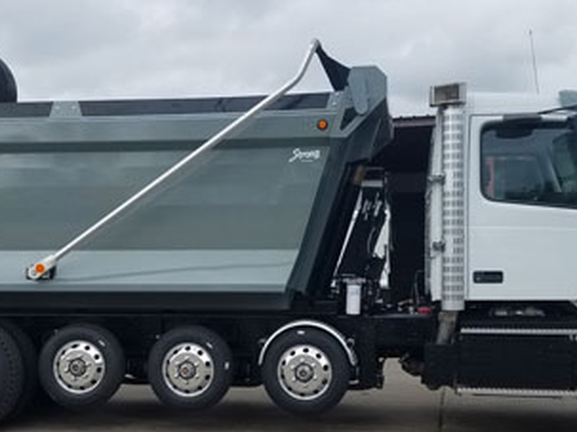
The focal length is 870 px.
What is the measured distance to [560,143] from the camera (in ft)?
22.2

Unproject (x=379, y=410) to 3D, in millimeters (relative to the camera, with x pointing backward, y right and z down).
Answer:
(-8733, 922, 1962)

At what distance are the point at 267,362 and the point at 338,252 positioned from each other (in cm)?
115

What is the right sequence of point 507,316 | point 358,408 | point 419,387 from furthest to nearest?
1. point 419,387
2. point 358,408
3. point 507,316

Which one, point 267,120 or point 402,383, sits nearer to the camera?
point 267,120

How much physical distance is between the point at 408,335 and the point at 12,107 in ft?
12.6

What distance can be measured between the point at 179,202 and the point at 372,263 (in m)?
1.76

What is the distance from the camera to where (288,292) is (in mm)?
6957

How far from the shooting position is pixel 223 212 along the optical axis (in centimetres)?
713

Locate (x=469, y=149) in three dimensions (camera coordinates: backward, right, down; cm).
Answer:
(-687, 140, -51)

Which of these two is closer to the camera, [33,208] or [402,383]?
[33,208]

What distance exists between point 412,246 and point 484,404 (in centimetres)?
238

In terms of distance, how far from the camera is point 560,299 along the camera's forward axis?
678 cm

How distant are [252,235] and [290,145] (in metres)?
0.79

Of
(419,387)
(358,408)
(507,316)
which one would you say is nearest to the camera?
(507,316)

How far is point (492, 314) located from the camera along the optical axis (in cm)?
692

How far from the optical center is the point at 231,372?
7.10 metres

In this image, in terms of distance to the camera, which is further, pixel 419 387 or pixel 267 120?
pixel 419 387

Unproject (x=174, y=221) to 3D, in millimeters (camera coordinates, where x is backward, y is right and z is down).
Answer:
(-7175, -945, 49)

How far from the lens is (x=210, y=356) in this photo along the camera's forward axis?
7.00 metres

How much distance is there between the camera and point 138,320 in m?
7.48

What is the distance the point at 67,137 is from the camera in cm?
724

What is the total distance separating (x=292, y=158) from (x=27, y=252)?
7.82 feet
